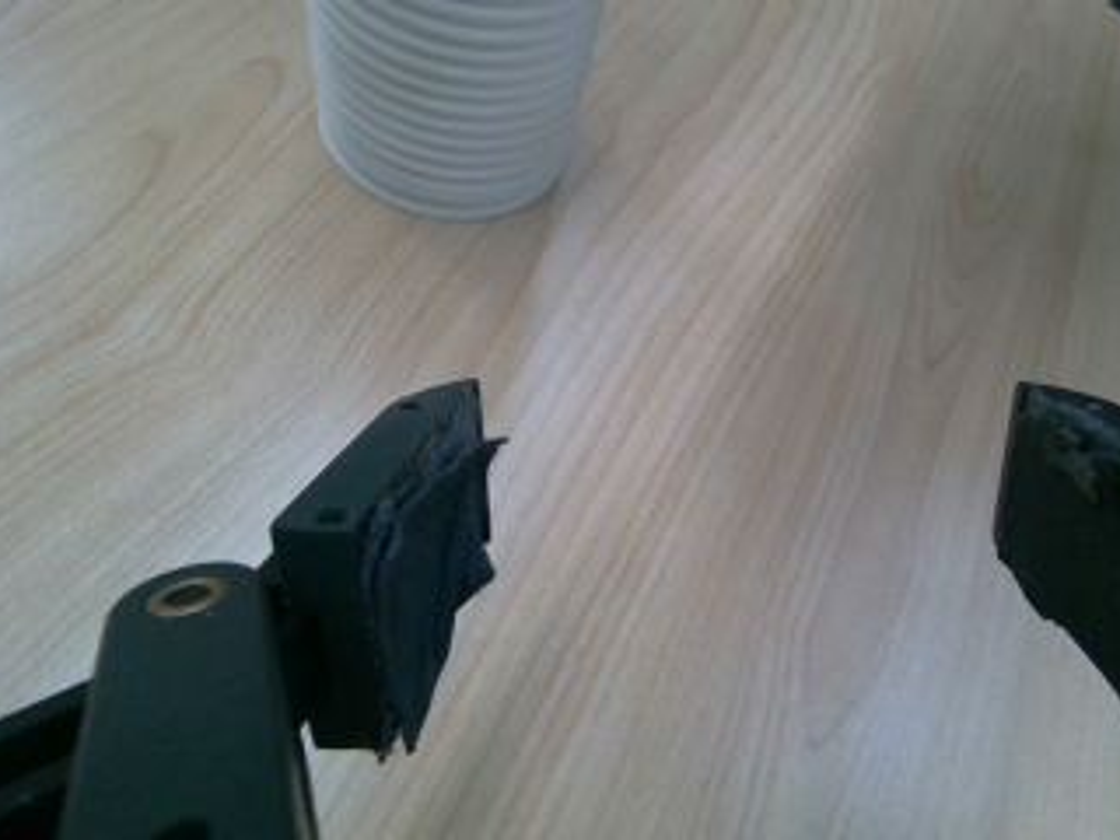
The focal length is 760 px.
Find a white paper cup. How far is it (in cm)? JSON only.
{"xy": [449, 78], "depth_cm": 17.8}
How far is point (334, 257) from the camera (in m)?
0.201
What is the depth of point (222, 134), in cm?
20.8
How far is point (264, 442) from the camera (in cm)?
17.4
